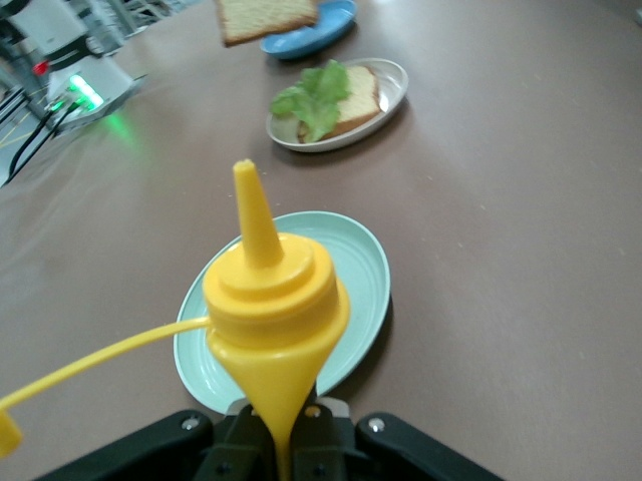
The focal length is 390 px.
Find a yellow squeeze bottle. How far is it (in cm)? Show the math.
Position in the image: (277, 303)
Endpoints: (207, 305), (337, 339)
Span in the image = sqrt((337 - 207)^2 + (339 - 305)^2) = 134 px
Actual span ≈ 3.8 cm
Distance from the camera = focal length * actual span / span in the image = 390 * 3.8 / 134 = 11.1 cm
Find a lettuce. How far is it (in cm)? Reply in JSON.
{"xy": [313, 97], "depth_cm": 52.1}
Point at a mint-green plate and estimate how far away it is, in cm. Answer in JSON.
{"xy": [355, 250], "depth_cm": 35.1}
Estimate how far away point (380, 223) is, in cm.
37.9
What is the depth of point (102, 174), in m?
0.700
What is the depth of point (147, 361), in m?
0.368
